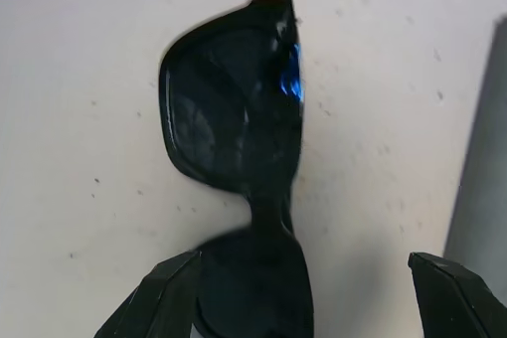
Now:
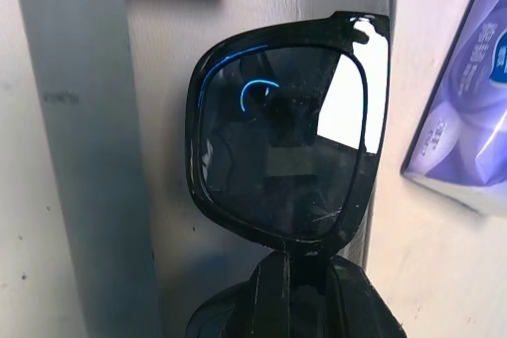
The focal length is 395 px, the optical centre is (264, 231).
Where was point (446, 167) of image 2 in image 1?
out of view
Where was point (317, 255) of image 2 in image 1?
moved
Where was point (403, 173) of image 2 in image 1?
out of view
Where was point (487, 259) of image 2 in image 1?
out of view
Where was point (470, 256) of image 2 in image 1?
out of view
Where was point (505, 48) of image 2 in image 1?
out of view
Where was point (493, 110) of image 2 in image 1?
out of view
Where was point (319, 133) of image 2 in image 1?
out of view
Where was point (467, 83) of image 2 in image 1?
out of view
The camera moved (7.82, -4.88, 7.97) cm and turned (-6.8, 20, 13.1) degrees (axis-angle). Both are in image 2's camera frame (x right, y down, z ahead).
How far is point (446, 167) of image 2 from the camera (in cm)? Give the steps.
Match in image 1: out of view, so can't triangulate
Depth by eye ~ 18.4 cm
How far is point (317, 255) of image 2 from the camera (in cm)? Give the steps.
Match in image 1: it moved, so can't triangulate
Depth by eye ~ 11.6 cm
